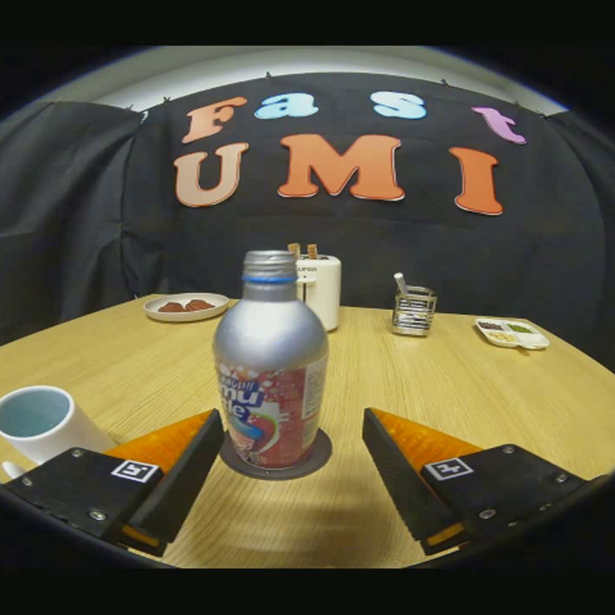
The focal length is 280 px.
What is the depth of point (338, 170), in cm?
66.7
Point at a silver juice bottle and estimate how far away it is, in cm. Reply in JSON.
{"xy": [272, 336], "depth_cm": 16.1}
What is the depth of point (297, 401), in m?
0.178
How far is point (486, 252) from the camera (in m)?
0.635
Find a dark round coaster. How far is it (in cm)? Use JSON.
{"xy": [321, 447], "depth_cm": 24.7}
